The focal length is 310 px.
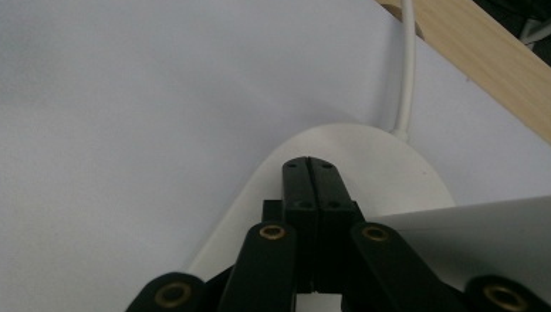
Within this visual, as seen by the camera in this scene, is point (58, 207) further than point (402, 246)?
Yes

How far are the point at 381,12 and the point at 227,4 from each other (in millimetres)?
97

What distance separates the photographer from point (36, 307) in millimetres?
110

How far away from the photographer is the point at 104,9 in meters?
0.14

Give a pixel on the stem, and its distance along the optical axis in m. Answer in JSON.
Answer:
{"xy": [492, 231], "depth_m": 0.055}

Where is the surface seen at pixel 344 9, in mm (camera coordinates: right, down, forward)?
(41, -88, 186)

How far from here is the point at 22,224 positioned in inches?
4.52

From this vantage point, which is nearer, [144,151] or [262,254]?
[262,254]

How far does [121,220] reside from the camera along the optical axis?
4.89 inches

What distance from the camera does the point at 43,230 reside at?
11.6cm

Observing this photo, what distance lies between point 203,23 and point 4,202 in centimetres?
11.6

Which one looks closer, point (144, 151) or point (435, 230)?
point (435, 230)

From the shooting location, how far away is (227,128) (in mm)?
147

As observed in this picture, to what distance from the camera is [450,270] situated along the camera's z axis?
2.62 inches

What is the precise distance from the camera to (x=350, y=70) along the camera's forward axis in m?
0.17

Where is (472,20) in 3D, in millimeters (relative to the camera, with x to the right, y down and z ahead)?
(157, -108, 247)

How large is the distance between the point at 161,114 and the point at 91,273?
0.07 metres

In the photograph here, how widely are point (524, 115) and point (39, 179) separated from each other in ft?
1.01
